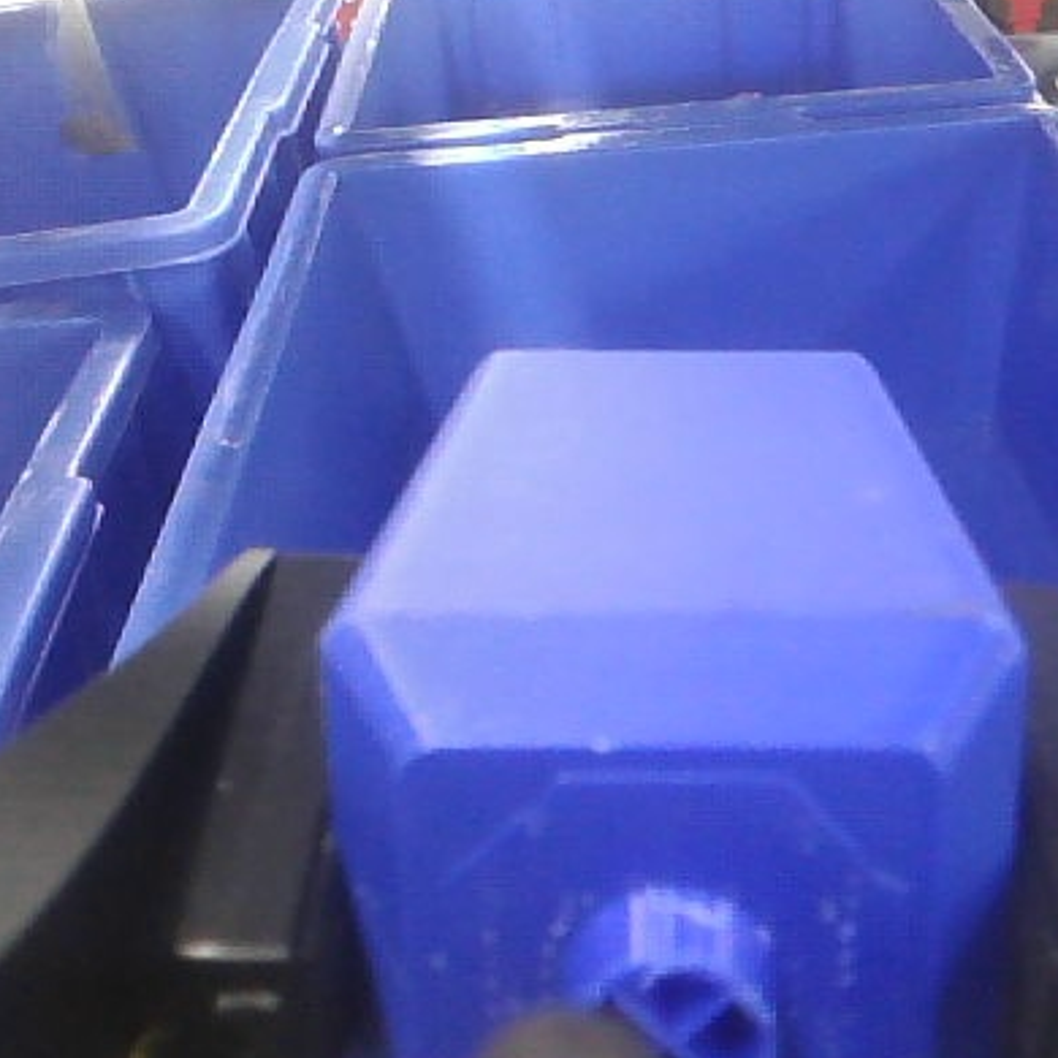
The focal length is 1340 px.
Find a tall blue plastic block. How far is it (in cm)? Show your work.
Pixel: (676, 652)
Endpoints: (329, 720), (1021, 720)
Size in pixels = 1021 - 329 = 692 px
Actual size ≈ 4.0 cm
Depth = focal length · actual size / size in pixels = 1340 · 4.0 / 692 = 7.7 cm
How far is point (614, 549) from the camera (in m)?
0.090
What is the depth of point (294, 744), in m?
0.091
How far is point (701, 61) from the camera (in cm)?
103.7
